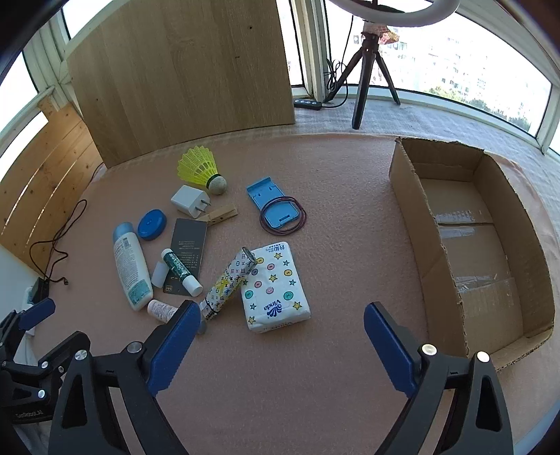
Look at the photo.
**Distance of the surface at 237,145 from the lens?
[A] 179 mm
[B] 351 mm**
[B] 351 mm

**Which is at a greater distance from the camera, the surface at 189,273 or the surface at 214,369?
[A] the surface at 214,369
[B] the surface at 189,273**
[B] the surface at 189,273

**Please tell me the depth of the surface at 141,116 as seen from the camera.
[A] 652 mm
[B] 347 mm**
[B] 347 mm

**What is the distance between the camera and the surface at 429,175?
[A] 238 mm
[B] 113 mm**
[A] 238 mm

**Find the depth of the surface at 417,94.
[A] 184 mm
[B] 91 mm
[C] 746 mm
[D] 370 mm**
[D] 370 mm

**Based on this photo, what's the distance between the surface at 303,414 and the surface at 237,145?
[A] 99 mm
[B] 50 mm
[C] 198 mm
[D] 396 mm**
[D] 396 mm

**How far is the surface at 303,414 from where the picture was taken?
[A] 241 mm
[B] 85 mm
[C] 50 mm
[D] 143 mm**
[D] 143 mm

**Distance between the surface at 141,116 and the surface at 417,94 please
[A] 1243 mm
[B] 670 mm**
[B] 670 mm

